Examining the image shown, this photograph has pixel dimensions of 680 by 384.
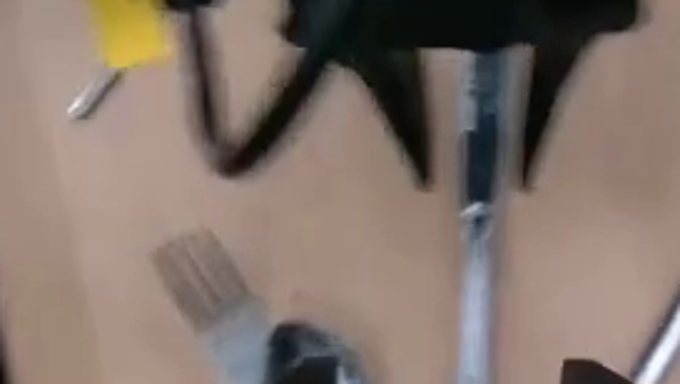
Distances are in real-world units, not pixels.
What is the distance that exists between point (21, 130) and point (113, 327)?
0.371 feet

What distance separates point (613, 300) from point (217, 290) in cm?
17.0

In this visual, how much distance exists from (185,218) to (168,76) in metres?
0.071

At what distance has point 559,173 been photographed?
33.3 cm

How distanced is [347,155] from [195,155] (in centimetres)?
7.3

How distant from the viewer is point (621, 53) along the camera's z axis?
338 millimetres

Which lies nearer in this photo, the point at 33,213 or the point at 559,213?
the point at 559,213

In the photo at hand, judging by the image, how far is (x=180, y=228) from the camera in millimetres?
374

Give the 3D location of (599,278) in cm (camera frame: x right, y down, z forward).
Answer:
(10.4, 3.5, 31.9)

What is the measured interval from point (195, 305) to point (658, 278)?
19.8cm

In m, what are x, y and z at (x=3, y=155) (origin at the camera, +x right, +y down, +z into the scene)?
(-0.165, -0.017, 0.410)

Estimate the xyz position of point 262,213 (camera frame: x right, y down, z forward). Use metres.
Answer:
(-0.034, 0.010, 0.365)

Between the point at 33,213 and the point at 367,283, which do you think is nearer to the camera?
the point at 367,283

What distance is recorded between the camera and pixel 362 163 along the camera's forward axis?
0.357 meters

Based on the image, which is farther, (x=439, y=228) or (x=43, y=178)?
(x=43, y=178)

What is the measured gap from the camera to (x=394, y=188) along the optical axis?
1.150 feet

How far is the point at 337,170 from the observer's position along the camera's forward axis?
0.360 meters

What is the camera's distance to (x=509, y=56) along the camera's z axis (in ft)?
1.146

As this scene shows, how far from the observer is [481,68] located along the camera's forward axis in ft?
1.151

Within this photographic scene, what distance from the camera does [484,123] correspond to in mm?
345
